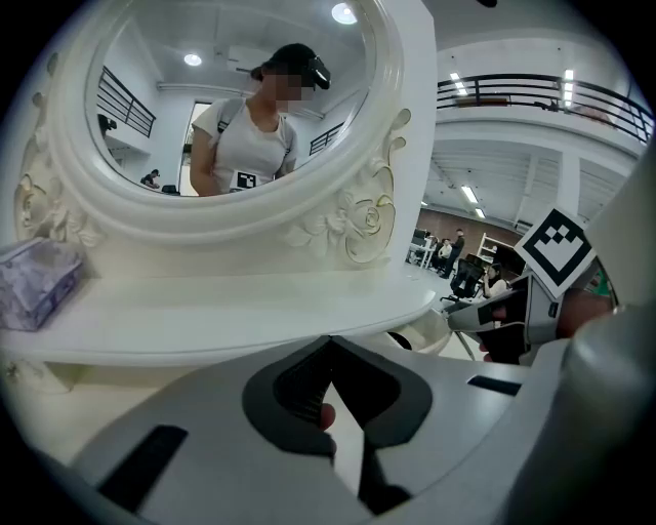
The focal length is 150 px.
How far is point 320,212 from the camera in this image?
0.212 metres

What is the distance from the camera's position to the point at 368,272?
295 millimetres

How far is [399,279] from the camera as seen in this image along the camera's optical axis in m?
0.307

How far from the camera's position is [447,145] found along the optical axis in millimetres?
1683

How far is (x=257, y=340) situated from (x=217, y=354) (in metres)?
0.031

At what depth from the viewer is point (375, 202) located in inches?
10.04

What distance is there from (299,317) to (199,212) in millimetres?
145

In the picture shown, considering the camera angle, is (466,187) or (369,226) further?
(466,187)

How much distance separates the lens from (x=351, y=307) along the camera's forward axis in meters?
0.175

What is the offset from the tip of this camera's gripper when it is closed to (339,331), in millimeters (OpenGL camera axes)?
(1, -11, -23)

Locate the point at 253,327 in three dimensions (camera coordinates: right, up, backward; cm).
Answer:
(-6.3, -5.5, -11.4)

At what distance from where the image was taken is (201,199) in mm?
126

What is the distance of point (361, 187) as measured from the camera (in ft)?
0.739

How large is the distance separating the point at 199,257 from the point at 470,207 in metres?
5.606

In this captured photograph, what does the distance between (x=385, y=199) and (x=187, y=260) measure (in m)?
0.311

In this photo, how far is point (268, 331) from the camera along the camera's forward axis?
4.50 inches

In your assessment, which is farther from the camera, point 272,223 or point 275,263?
point 275,263

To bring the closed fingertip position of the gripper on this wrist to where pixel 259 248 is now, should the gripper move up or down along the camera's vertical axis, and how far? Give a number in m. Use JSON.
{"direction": "up", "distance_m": 0.069}

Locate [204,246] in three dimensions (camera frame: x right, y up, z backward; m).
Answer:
(-0.142, 0.016, -0.147)

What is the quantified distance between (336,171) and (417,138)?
0.285 m

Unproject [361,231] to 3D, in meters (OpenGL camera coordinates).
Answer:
(0.048, 0.047, -0.236)

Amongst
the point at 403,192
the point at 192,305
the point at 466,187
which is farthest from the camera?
the point at 466,187

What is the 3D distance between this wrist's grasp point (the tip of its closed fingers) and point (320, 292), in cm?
9.0

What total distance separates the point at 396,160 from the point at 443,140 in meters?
2.553

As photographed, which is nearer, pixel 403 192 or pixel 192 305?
pixel 192 305

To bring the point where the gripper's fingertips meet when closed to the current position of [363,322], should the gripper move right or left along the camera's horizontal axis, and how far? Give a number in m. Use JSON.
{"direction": "right", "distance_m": 0.026}

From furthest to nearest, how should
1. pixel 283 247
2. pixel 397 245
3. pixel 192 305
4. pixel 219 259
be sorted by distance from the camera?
1. pixel 397 245
2. pixel 283 247
3. pixel 219 259
4. pixel 192 305
